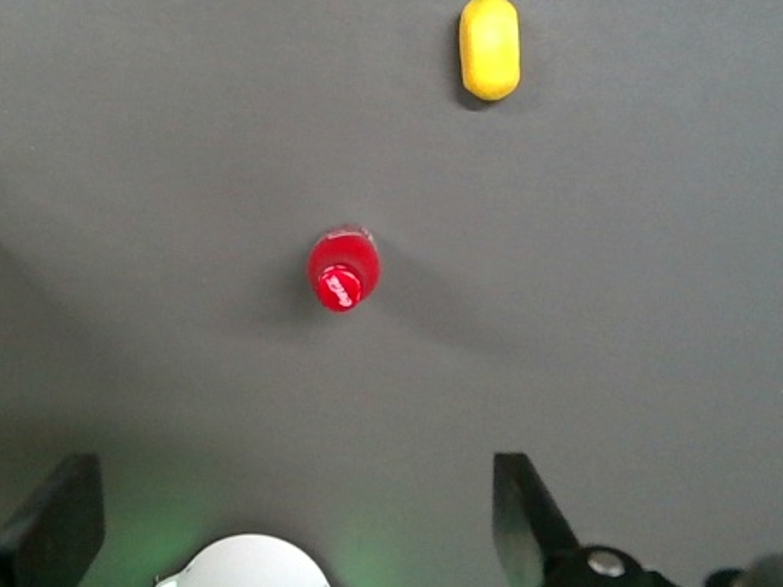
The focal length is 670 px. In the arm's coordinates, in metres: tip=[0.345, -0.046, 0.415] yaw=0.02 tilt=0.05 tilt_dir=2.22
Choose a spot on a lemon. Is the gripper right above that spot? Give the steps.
Lemon: at (489, 18)
Going straight down, the gripper lands at: (329, 291)
Offset right in the picture ≈ 0.123 m
Offset up in the picture ≈ 0.188 m
Picture right, in the arm's axes = (cos(yaw), sin(yaw)) = (cos(0.02), sin(0.02)) = (1.000, 0.020)
Picture up, in the arm's axes = (-sin(yaw), cos(yaw)) = (-0.020, 1.000)
Move = offset right × picture right + offset up × picture up = 0.123 × (1.000, 0.020) + 0.188 × (-0.020, 1.000) = (0.119, 0.190) m
Target = tip + move = (0.345, -0.046) + (0.119, 0.190) = (0.464, 0.144) m
Distance to move = √(0.119² + 0.190²) = 0.224 m
Lined up (within 0.02 m)? 0.224 ≥ 0.02, so no
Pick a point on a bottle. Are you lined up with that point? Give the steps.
Bottle: at (345, 264)
Going straight down, the gripper lands at: (329, 291)
Offset right in the picture ≈ 0.009 m
Offset up in the picture ≈ 0.015 m
Picture right, in the arm's axes = (cos(yaw), sin(yaw)) = (cos(0.02), sin(0.02)) = (1.000, 0.020)
Picture up, in the arm's axes = (-sin(yaw), cos(yaw)) = (-0.020, 1.000)
Move = offset right × picture right + offset up × picture up = 0.009 × (1.000, 0.020) + 0.015 × (-0.020, 1.000) = (0.009, 0.015) m
Target = tip + move = (0.345, -0.046) + (0.009, 0.015) = (0.354, -0.031) m
Distance to move = √(0.009² + 0.015²) = 0.017 m
Lined up (within 0.02 m)? 0.017 < 0.02, so yes
